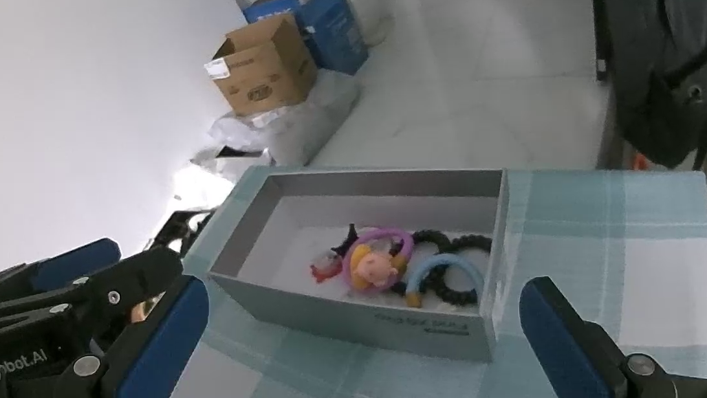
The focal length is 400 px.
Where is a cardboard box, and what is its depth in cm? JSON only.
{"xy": [263, 66], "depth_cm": 107.8}
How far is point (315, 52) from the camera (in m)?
1.279
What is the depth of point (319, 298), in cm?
20.0
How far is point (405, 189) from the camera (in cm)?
26.5
